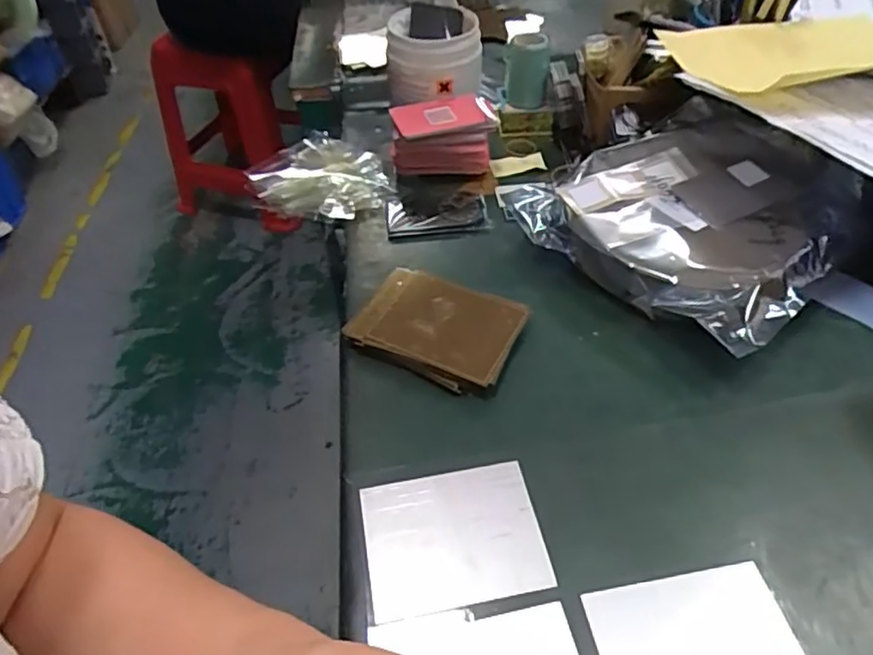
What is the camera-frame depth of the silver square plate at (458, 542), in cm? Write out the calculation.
Opposite edges: (366, 557), (537, 523)
Physical size across the view ≈ 10.1 cm
Apparent size = sqrt((537 - 366)^2 + (557 - 523)^2) = 174 px
Focal length ≈ 620 px
Depth = focal length * physical size / apparent size = 620 * 10.1 / 174 = 36.0 cm
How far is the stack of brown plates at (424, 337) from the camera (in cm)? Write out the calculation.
Opposite edges: (374, 293), (508, 359)
Physical size across the view ≈ 11.1 cm
Apparent size = sqrt((508 - 374)^2 + (359 - 293)^2) = 149 px
Depth = focal length * physical size / apparent size = 620 * 11.1 / 149 = 46.2 cm
